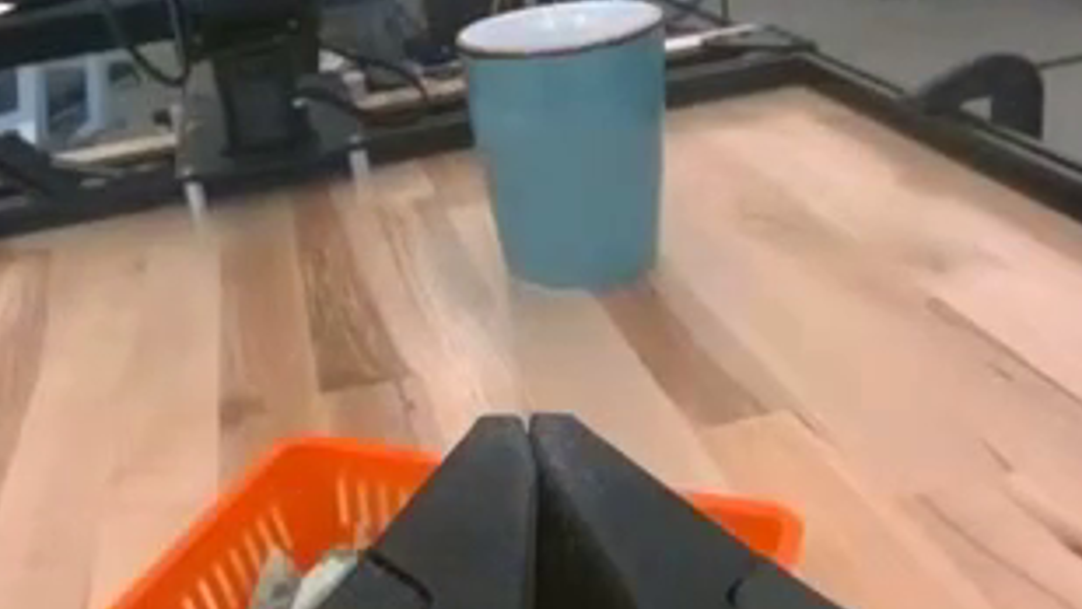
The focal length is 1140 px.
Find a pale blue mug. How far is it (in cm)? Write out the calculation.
Location: (565, 61)
Endpoints: (562, 5), (562, 285)
Apparent size = 285 - 5 = 280 px
Real size ≈ 13.1 cm
Distance from the camera = focal length * real size / apparent size = 1140 * 13.1 / 280 = 53.3 cm
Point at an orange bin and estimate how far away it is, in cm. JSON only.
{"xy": [316, 502], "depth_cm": 34.1}
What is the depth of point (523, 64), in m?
0.496
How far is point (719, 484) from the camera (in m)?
0.388
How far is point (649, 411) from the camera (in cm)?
43.6
